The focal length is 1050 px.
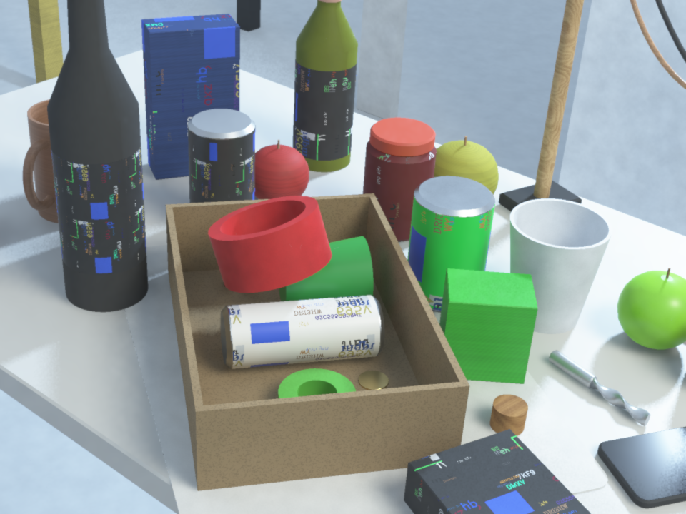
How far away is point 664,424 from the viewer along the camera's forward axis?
86.2 centimetres

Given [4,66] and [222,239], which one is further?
[4,66]

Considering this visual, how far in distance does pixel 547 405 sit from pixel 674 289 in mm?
159

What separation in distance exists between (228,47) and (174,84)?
7.1 centimetres

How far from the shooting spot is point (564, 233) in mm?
984

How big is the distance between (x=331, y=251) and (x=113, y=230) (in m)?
0.192

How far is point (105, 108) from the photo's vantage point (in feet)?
2.811

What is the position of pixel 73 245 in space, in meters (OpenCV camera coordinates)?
(-0.236, -0.010, 0.920)

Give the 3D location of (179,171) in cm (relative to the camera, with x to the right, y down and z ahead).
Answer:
(-18.5, -9.6, 118.1)

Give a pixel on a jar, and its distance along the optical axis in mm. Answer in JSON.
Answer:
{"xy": [399, 168], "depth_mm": 1036}

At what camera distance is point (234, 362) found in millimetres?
863

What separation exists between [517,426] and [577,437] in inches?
1.99

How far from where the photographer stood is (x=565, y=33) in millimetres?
1060

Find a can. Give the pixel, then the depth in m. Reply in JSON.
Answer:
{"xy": [301, 331], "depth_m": 0.866}

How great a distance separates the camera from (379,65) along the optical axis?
3299 millimetres

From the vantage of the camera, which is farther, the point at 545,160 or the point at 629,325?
the point at 545,160

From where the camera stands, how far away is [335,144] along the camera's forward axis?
120.2 cm

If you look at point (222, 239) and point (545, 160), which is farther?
point (545, 160)

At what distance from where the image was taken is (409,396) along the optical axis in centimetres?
76.1
